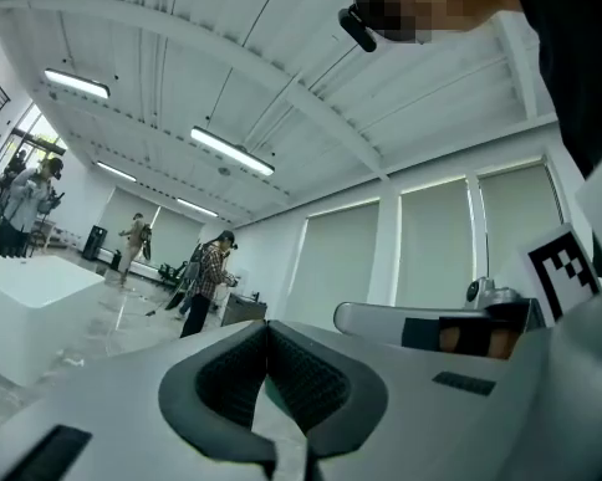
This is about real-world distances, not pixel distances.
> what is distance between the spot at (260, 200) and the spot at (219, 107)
Approximately 2.58 metres
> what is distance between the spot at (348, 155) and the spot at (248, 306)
Approximately 2.87 metres
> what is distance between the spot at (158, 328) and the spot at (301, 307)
Approximately 2.23 metres
